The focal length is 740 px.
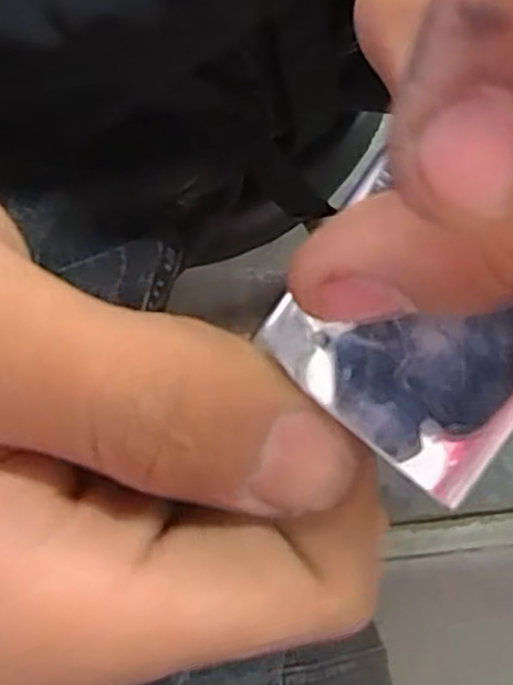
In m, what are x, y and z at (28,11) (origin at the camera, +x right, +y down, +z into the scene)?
(-0.057, -0.084, 0.187)

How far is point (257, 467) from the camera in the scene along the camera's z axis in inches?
3.79

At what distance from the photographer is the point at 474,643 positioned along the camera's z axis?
1.879ft

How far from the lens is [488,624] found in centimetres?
57.5

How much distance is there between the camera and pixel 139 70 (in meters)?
0.209

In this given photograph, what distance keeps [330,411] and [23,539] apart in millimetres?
38

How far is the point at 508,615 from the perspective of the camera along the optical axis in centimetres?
57.4

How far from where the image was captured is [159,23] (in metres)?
0.202

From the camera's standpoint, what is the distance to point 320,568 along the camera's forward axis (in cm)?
10.3

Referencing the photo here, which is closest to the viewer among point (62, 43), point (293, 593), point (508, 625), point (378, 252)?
point (378, 252)

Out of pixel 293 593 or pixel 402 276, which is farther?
pixel 293 593

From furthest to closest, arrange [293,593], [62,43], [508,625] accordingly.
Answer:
[508,625], [62,43], [293,593]

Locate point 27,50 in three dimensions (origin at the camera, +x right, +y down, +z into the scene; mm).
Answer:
(-59, -76, 192)

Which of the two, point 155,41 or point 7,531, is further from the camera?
point 155,41

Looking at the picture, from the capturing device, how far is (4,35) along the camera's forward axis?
0.617 feet

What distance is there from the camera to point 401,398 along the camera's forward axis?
0.093 meters

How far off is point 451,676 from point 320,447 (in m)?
0.542

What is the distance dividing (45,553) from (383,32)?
0.090 meters

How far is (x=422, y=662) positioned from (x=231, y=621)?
0.531 m

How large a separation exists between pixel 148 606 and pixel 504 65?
7.5 centimetres

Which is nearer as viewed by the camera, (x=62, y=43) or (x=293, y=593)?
(x=293, y=593)

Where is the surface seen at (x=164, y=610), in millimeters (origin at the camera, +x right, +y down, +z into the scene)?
(-11, 32, 95)
